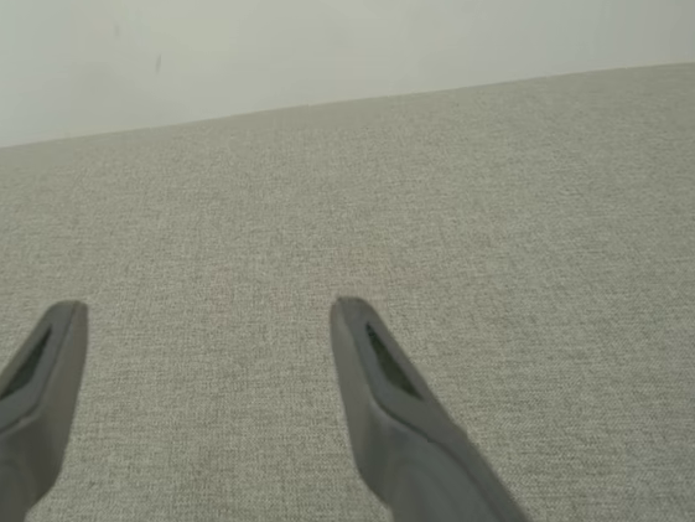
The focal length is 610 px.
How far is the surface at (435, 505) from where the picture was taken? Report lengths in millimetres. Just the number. 74
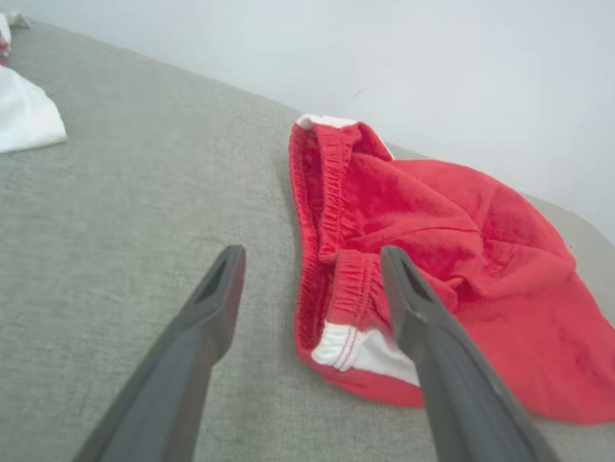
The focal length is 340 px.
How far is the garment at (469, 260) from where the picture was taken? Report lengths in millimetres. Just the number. 209
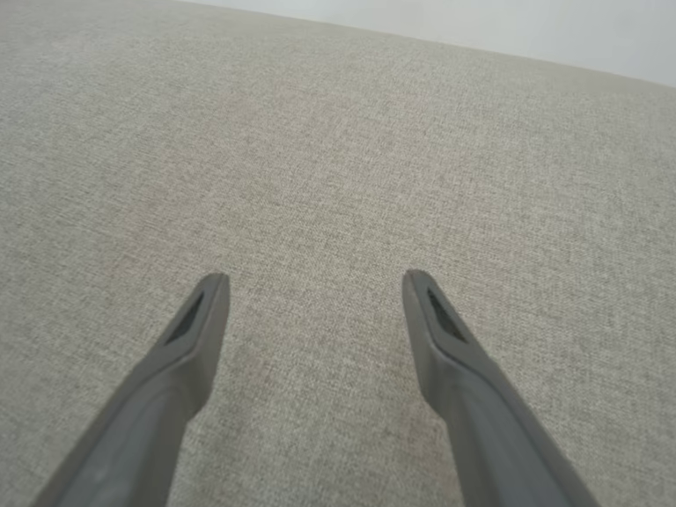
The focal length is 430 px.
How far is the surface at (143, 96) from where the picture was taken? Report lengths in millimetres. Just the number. 237
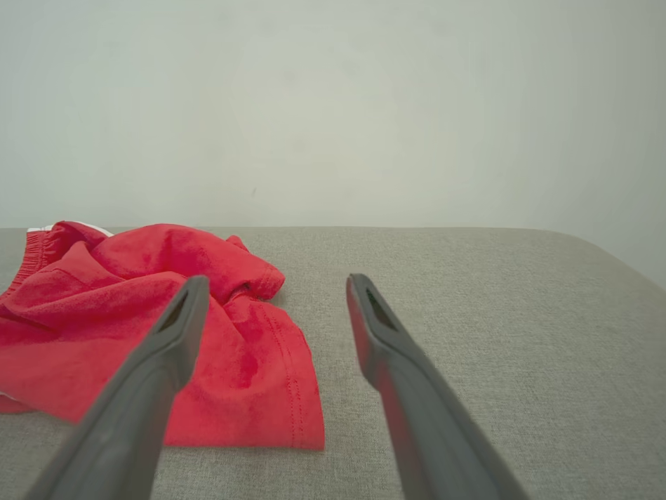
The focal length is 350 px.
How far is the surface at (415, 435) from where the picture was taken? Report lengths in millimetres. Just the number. 64
